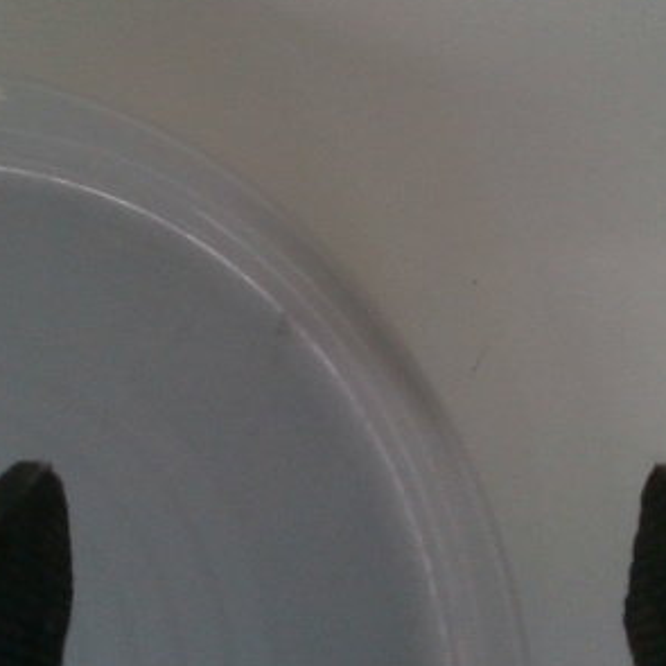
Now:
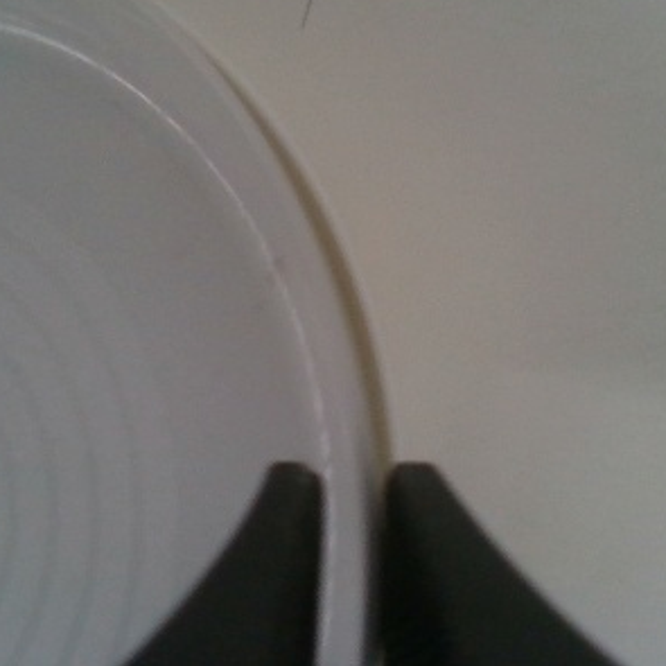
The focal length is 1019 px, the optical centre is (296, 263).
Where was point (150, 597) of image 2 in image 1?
out of view
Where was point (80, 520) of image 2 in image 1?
out of view
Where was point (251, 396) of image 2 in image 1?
out of view
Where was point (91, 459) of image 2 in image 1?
out of view
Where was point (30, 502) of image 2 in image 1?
out of view
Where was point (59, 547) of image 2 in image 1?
out of view
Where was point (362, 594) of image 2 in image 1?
out of view
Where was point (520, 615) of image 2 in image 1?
on the gripper
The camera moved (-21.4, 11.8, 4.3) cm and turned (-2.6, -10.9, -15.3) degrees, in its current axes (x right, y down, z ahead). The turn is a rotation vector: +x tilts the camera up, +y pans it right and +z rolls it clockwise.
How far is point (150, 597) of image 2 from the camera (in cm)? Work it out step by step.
Same point in image 1: out of view, so can't triangulate
Estimated depth ≈ 17.4 cm
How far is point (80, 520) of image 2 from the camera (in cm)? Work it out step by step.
Same point in image 1: out of view, so can't triangulate
Estimated depth ≈ 17.8 cm
